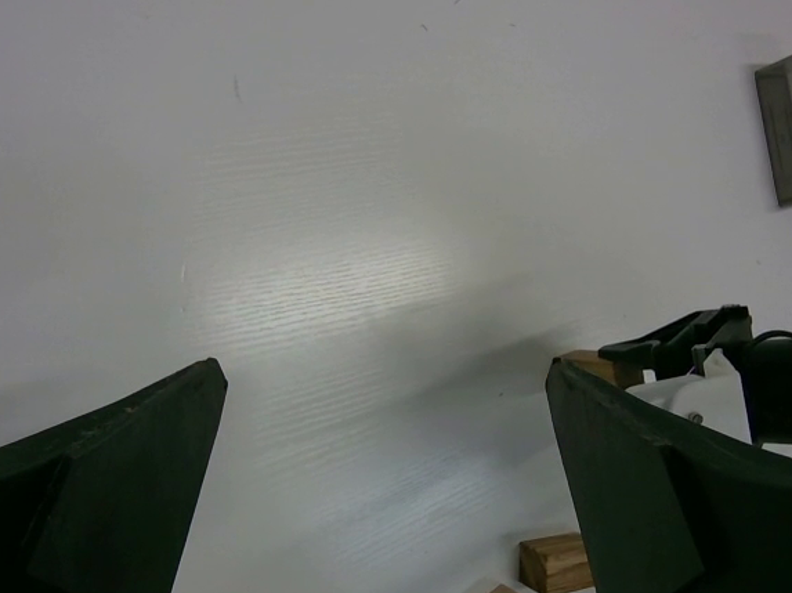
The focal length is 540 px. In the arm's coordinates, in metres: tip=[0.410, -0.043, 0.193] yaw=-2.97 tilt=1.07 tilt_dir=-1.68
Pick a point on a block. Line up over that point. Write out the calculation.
Block: at (554, 566)
Spot straight below the gripper: (249, 375)
Offset right in the image: about 0.210 m
Offset up in the image: about -0.133 m
Image right, in the arm's axes = (cos(yaw), sin(yaw)) = (cos(-2.97), sin(-2.97)) = (-0.985, -0.171)
Image up, in the arm's axes = (-sin(yaw), cos(yaw)) = (0.171, -0.985)
Move = offset right * image right + offset up * image up = 0.210 * (-0.985, -0.171) + (-0.133) * (0.171, -0.985) = (-0.230, 0.095) m
Target = tip + move = (0.410, -0.043) + (-0.230, 0.095) = (0.180, 0.052) m
Distance to move = sqrt((-0.230)^2 + 0.095^2) = 0.249 m
Already lined up (within 0.02 m)? 0.249 >= 0.02, so no
